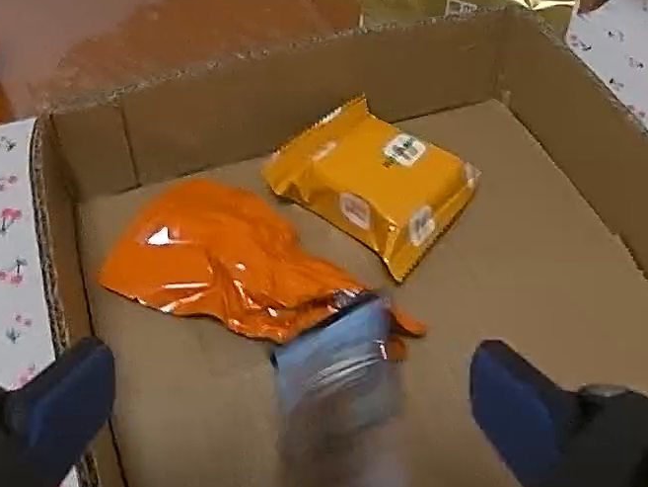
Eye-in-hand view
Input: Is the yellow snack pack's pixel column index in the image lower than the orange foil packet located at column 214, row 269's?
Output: no
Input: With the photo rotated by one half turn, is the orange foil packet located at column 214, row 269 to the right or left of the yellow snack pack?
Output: right
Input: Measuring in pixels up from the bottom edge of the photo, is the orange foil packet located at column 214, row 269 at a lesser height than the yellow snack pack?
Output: yes
